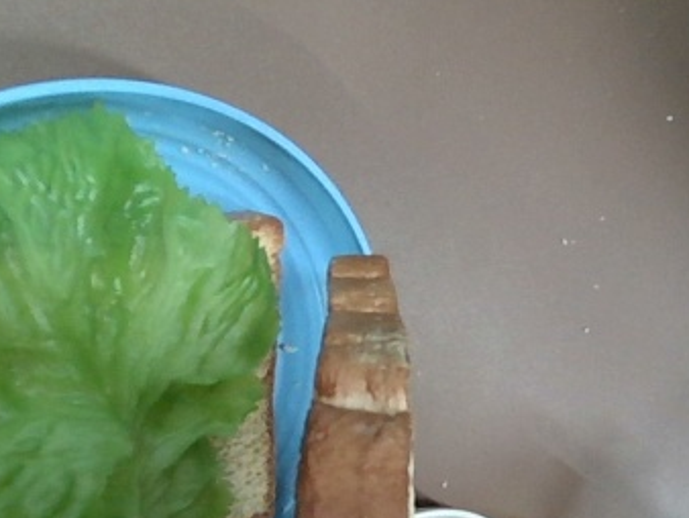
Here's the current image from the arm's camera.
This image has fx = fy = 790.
In this picture, how far from the camera is the lettuce leaf at [29, 355]? No need to be exact.

8 in

What is the depth value of pixel [657, 270]? No need to be exact.

18 in

Does pixel [616, 463] or pixel [160, 353] sit farther from the camera?

Pixel [616, 463]

Which is nearer in depth, pixel [215, 262] or pixel [549, 278]?

Pixel [215, 262]

Pixel [461, 343] or pixel [153, 129], which one's closer?

Pixel [153, 129]

What is the direct line distance between pixel [549, 278] and the lettuce leaf at [29, 355]? No need to be exact.

10 in

Distance, pixel [215, 262] to pixel [616, 463]? No need to be exact.

13 in

